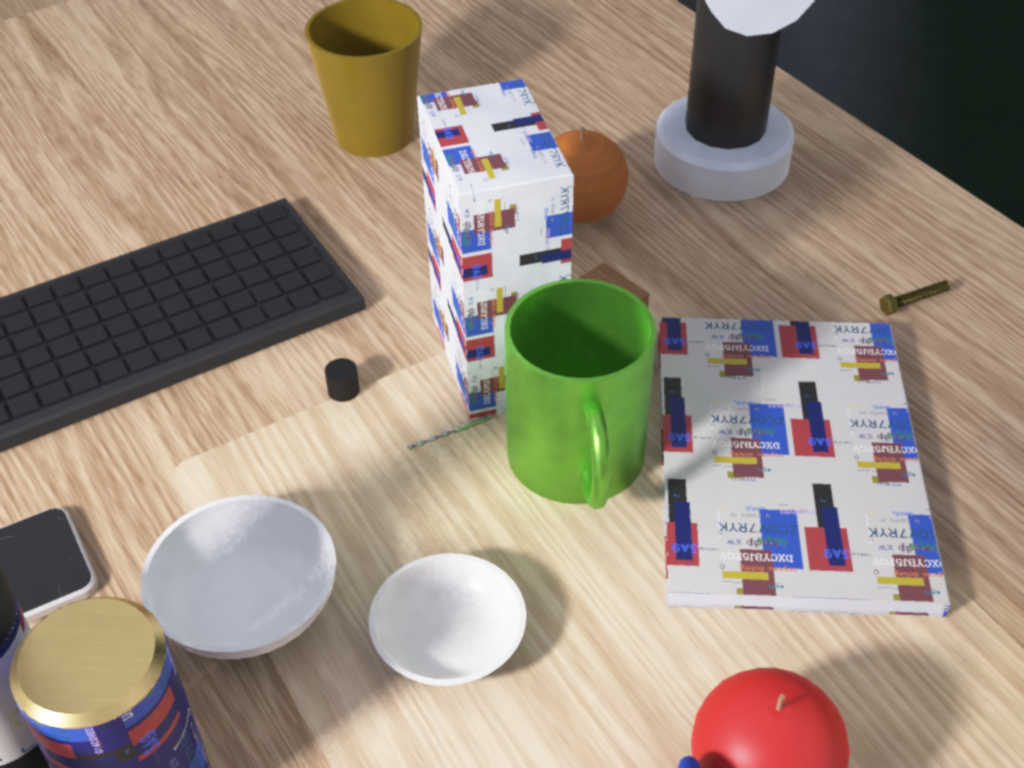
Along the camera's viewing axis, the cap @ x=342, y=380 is 33 inches out.
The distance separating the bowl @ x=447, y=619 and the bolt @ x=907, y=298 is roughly 15 inches.
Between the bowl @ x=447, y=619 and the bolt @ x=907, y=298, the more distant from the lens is the bolt.
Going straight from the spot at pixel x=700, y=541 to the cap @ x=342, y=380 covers 10 inches.
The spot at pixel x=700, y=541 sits 29 inches from the camera.
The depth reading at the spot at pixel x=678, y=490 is 30 inches.
